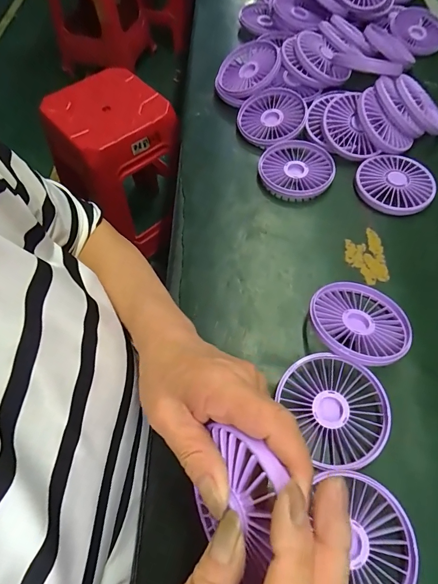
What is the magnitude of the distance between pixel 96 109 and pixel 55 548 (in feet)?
2.962

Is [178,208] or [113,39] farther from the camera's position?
[113,39]

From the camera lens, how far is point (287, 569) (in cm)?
13.0

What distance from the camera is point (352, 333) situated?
1.035ft

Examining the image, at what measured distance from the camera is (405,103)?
1.392 ft

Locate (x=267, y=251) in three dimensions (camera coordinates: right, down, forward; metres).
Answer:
(0.052, -0.044, 0.383)

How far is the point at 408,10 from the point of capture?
0.570 meters

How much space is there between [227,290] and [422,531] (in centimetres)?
25.1

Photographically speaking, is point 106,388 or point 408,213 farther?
point 408,213

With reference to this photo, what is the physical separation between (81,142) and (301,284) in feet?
2.247

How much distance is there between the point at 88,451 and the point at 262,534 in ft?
0.365

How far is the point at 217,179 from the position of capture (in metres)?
0.436

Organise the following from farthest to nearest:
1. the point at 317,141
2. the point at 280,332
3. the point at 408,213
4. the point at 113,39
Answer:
the point at 113,39
the point at 317,141
the point at 408,213
the point at 280,332

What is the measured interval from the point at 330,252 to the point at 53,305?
0.280 m

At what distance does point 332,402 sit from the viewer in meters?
0.292

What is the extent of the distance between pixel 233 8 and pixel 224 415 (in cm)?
69.5

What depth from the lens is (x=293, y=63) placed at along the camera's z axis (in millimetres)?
469

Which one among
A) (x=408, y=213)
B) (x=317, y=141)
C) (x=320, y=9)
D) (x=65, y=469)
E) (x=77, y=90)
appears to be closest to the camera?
(x=65, y=469)

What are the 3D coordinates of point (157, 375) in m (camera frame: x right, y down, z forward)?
(-0.036, 0.049, 0.207)

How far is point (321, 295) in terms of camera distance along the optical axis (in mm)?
338

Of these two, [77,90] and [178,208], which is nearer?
[178,208]

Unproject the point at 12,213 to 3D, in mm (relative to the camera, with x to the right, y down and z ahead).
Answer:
(-129, -49, 221)

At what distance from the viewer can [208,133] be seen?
1.539 feet
